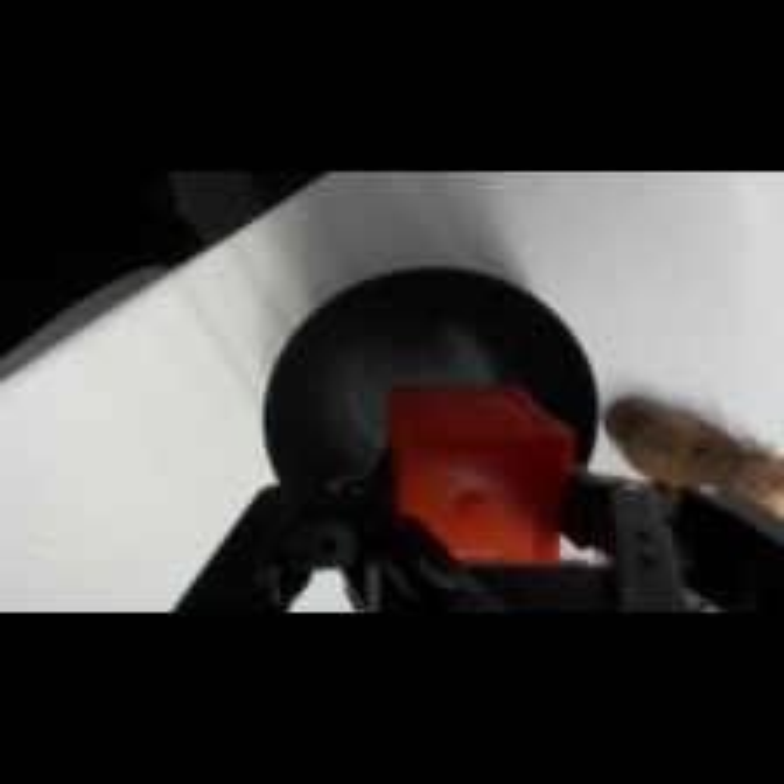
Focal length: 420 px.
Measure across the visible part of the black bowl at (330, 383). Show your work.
Physical size ≈ 15.7 cm
Edge pixels: (272, 388), (586, 359)
Size in pixels = √((586 − 272)² + (388 − 359)²) = 315 px
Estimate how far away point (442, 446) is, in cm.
12.5
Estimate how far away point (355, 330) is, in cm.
25.3
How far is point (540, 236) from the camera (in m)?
0.24
